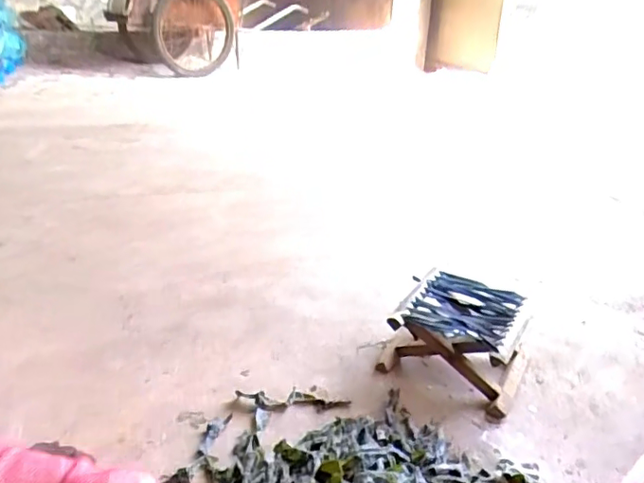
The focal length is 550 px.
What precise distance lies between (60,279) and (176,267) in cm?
33.1

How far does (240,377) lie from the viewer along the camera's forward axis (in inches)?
42.28

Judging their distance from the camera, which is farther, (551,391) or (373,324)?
(373,324)

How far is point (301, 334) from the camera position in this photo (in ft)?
3.948

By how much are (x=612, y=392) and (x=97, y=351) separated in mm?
1083

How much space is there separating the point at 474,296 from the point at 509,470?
37.4 centimetres

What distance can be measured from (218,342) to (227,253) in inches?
12.36

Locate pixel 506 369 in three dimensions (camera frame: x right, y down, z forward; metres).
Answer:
(0.373, 0.260, 1.110)

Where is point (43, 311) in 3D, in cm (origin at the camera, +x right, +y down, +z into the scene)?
(-64.1, 16.0, 126.0)

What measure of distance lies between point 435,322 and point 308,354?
28.3 cm

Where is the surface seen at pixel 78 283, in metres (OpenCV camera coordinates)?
(-0.565, 0.098, 1.272)

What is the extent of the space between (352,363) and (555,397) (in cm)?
40.7

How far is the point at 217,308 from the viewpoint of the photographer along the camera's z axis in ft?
4.166

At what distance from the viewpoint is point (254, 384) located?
1.061 meters

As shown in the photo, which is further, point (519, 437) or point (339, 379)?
point (339, 379)

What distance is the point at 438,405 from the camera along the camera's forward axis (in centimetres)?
105.3

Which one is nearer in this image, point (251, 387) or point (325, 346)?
point (251, 387)

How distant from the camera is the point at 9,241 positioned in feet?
5.194

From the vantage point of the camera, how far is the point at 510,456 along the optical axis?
0.916m

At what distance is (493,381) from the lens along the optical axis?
1062mm

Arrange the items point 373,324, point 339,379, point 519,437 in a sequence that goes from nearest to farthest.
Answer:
point 519,437, point 339,379, point 373,324

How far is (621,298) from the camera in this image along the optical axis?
4.826 ft

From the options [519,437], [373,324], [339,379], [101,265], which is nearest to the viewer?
[519,437]
